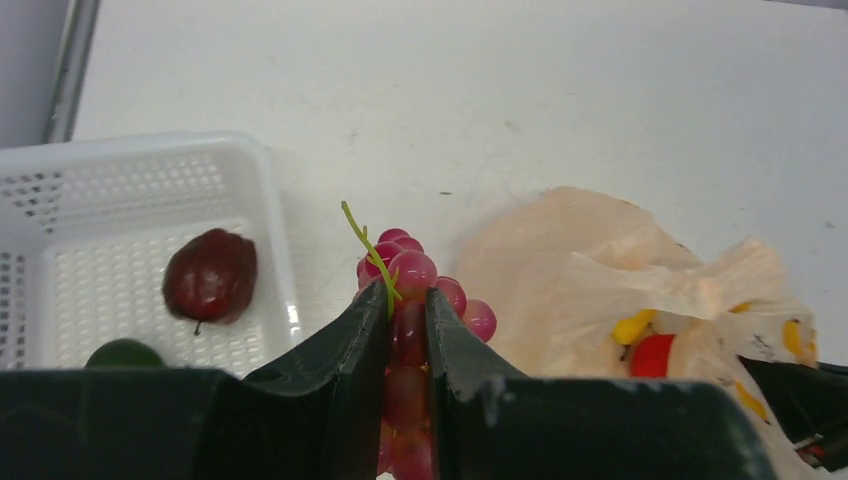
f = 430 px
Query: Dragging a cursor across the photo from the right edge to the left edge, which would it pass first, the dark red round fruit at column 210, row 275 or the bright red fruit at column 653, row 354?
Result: the bright red fruit
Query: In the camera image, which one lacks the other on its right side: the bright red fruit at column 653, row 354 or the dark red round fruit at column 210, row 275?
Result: the bright red fruit
